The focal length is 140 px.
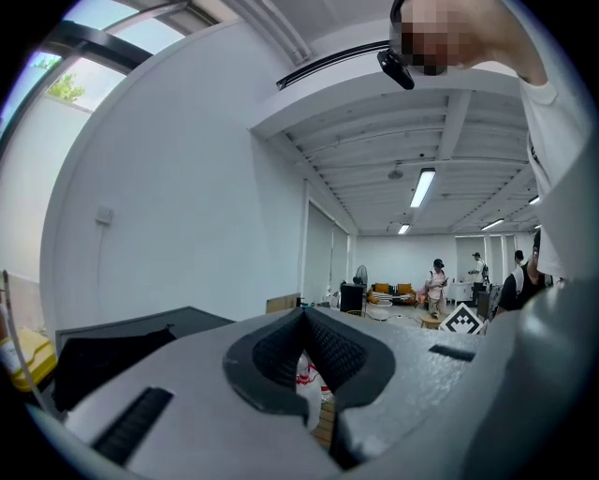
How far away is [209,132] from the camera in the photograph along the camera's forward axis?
34.27 inches

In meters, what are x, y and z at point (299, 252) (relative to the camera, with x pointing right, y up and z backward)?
(-0.027, -0.217, -2.029)

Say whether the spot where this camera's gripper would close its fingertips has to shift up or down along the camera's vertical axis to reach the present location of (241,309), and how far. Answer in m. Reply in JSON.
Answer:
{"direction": "down", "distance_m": 0.595}

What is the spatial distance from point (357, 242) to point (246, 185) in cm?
544.0

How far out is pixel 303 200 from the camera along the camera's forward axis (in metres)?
2.18

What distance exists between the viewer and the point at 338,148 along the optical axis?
172.4cm

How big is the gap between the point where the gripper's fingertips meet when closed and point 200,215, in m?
1.08

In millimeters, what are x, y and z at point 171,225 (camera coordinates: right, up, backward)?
(-818, 77, -715)

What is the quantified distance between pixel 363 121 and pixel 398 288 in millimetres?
5617

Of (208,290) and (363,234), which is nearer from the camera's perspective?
(208,290)

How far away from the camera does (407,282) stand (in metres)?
4.55

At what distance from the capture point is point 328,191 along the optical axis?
110.15 inches

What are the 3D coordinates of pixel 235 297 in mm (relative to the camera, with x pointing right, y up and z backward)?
(-558, -513, -1096)

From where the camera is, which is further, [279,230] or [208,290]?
[279,230]

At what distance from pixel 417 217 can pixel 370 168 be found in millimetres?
2807

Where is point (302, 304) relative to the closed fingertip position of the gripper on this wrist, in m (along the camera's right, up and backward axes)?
(0.016, -0.818, -1.643)

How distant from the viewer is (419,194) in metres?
1.89

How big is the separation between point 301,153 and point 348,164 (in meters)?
0.75

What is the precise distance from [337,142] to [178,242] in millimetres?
1965

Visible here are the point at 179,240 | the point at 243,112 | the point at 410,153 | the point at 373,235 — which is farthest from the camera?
the point at 373,235

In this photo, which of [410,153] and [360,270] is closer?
[410,153]

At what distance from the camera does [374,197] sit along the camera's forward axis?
115.62 inches

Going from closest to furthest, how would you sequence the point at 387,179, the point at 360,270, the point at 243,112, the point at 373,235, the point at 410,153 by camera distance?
the point at 243,112 → the point at 410,153 → the point at 387,179 → the point at 360,270 → the point at 373,235

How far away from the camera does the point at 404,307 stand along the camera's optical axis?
3.81 metres

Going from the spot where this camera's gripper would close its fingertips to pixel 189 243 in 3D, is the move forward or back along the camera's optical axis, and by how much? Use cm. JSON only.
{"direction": "forward", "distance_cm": 70.4}

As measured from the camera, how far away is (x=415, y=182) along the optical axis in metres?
2.09

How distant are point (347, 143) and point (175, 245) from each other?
2.09 meters
